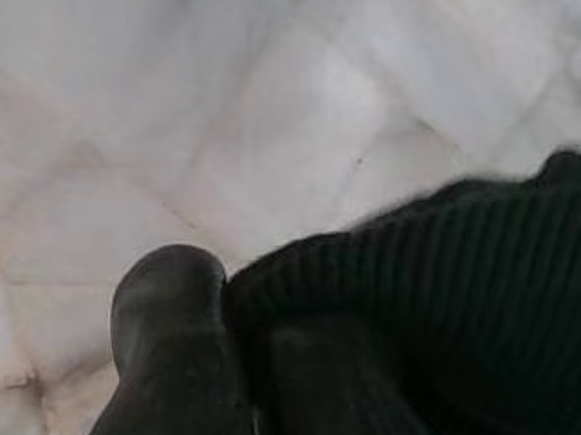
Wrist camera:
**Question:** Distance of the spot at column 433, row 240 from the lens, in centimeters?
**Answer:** 7.6

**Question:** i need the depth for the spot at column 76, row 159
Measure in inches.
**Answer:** 27.6

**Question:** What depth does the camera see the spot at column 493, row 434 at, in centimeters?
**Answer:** 8.5

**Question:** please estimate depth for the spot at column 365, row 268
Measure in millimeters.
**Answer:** 77

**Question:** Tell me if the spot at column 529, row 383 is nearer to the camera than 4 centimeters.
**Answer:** no

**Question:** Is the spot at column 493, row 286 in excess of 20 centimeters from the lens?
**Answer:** no

